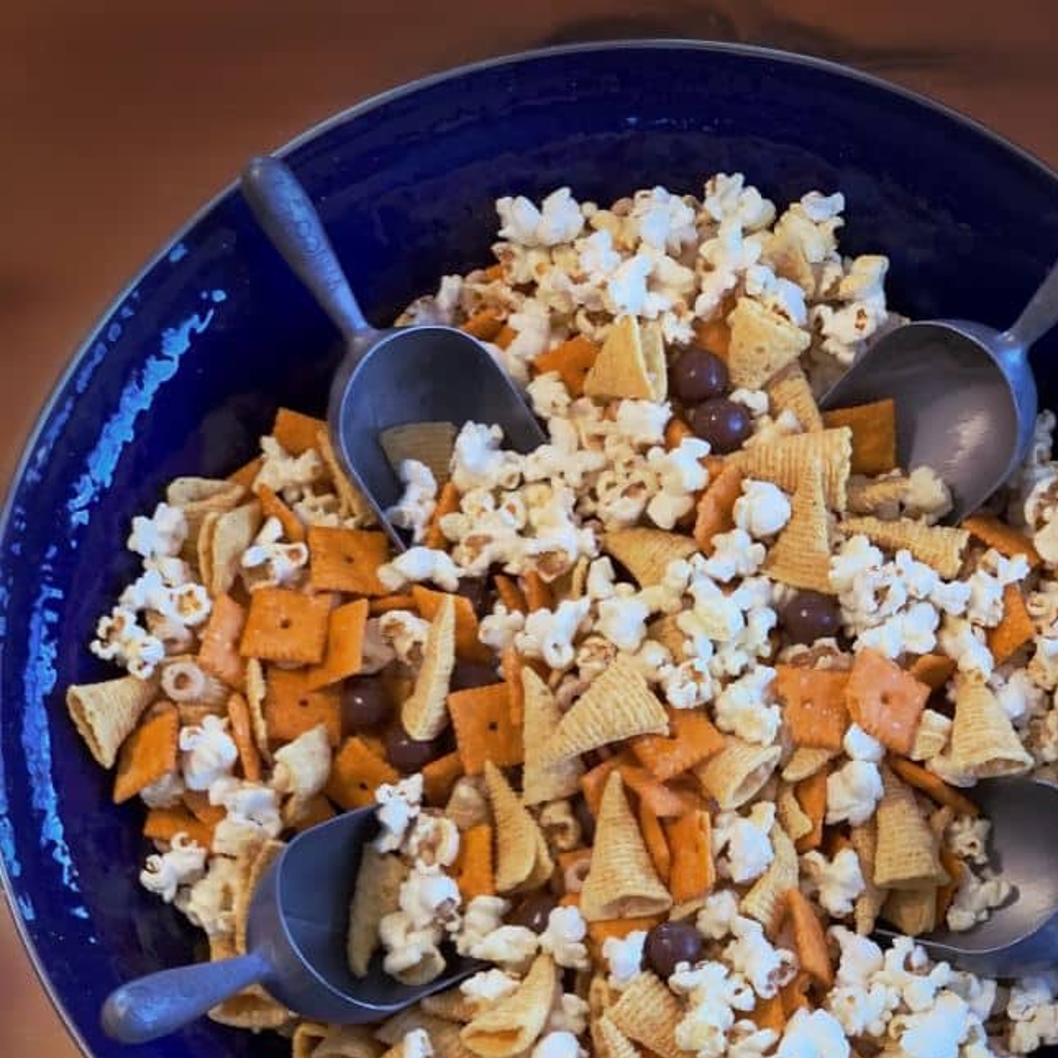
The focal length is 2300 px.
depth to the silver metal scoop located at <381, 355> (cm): 69
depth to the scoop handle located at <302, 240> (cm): 67
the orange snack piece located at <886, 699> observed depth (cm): 66
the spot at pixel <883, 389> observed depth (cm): 70
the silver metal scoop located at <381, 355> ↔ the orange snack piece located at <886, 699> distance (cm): 18
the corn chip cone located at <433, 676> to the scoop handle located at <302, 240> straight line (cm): 13
